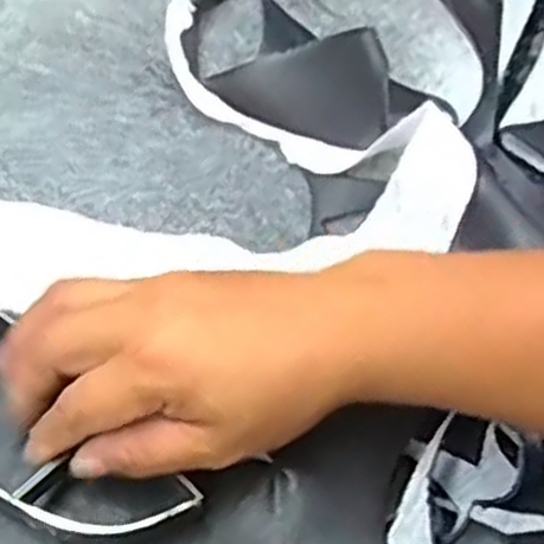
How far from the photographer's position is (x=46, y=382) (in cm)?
33.8

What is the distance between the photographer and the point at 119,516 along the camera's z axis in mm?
367

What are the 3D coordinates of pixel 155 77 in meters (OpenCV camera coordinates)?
(-0.064, -0.103, 0.489)

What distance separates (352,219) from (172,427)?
0.554 feet

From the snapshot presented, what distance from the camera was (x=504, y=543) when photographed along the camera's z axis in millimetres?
407

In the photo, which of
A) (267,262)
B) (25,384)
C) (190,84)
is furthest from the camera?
(190,84)

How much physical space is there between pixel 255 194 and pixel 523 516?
198mm

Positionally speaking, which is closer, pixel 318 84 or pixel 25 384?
pixel 25 384

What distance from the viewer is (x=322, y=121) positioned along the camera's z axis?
48.1cm

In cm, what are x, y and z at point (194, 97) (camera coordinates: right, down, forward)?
(-4.2, -9.0, 47.6)

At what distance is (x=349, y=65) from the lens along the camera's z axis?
0.490 meters

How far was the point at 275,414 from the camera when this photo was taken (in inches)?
12.56

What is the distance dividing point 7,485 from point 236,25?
289 millimetres

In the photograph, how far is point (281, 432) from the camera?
0.324 metres

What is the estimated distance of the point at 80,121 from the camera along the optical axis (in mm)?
472

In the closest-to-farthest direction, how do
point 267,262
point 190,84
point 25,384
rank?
point 25,384 → point 267,262 → point 190,84

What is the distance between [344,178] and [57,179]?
14.5 cm

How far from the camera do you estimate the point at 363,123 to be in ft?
1.579

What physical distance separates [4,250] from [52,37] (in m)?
0.140

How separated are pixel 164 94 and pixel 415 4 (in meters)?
0.153

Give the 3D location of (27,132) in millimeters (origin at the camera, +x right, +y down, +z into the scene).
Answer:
(-129, -74, 465)

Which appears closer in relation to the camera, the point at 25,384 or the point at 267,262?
the point at 25,384

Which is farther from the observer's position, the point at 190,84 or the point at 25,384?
the point at 190,84
